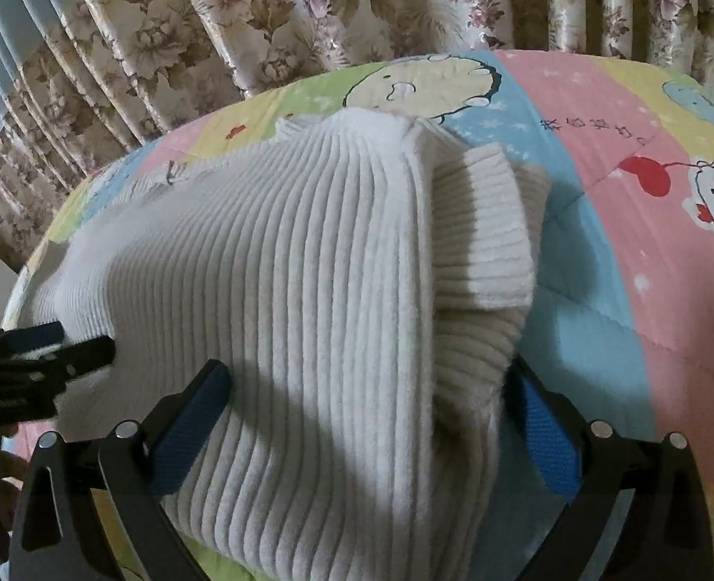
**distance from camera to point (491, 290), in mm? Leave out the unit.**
92

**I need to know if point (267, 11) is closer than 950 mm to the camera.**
yes

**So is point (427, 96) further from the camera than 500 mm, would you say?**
no

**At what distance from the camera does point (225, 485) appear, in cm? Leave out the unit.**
8.9

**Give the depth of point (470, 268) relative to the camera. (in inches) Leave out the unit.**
3.8

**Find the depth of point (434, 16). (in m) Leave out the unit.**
0.378

